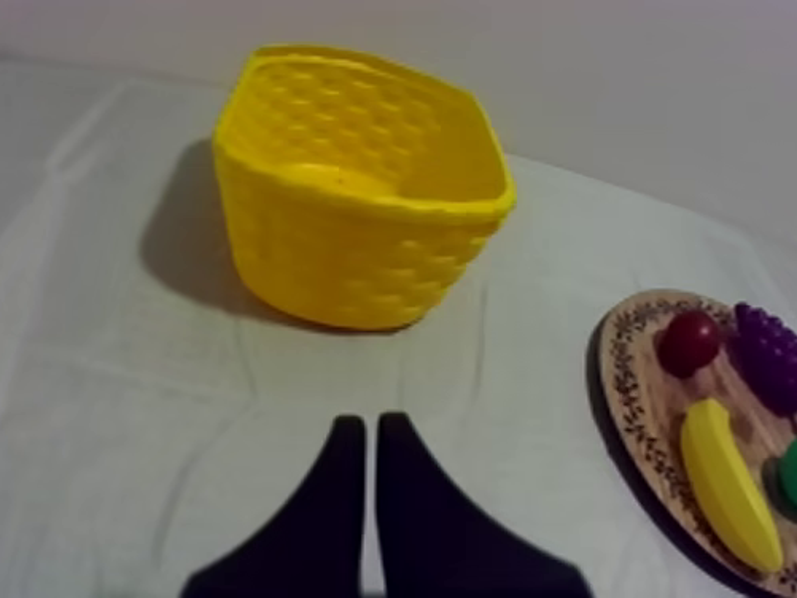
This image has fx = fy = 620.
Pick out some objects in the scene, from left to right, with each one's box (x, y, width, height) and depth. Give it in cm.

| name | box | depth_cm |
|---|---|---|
| yellow plastic basket | [213, 46, 301, 283] | 54.8 |
| red toy fruit | [657, 310, 65, 69] | 44.7 |
| yellow toy banana | [681, 398, 102, 175] | 32.9 |

